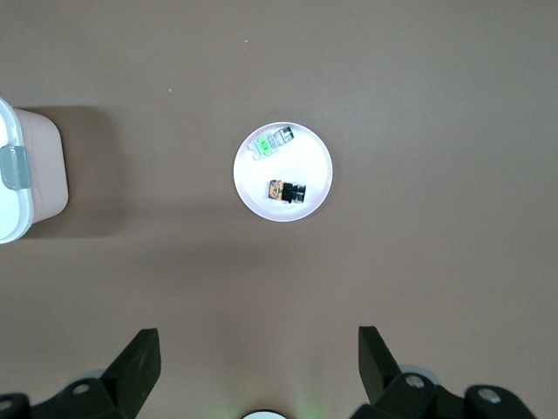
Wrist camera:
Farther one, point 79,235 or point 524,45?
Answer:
point 79,235
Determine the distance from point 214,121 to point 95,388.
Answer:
58.2 cm
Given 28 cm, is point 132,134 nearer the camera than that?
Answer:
no
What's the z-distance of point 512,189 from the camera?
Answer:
63.5 cm
